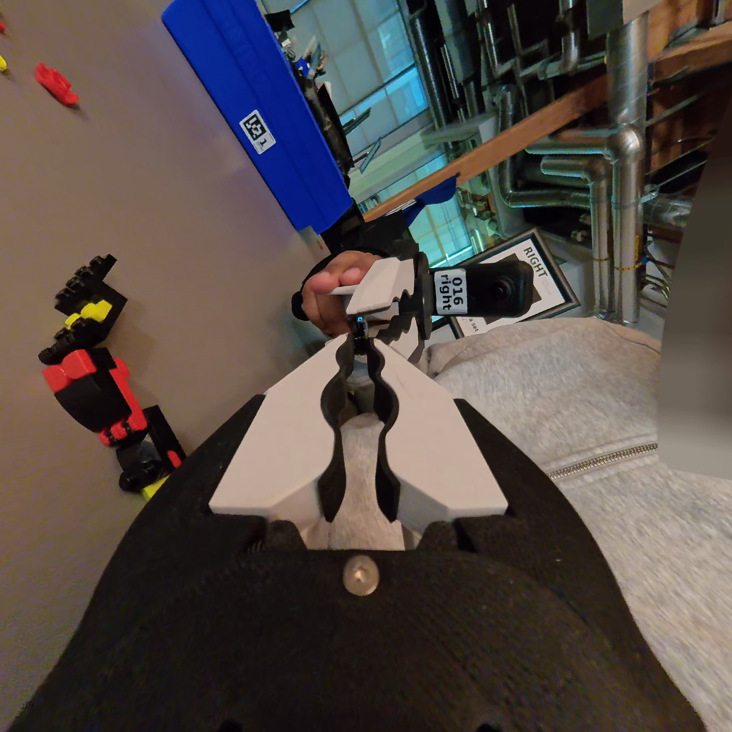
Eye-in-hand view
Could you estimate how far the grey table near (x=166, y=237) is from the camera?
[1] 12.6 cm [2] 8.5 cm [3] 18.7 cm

3

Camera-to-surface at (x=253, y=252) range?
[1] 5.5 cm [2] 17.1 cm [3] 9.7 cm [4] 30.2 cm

4

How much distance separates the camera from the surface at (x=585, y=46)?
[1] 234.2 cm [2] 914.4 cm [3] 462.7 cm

1

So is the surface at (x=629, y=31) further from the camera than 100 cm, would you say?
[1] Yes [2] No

1

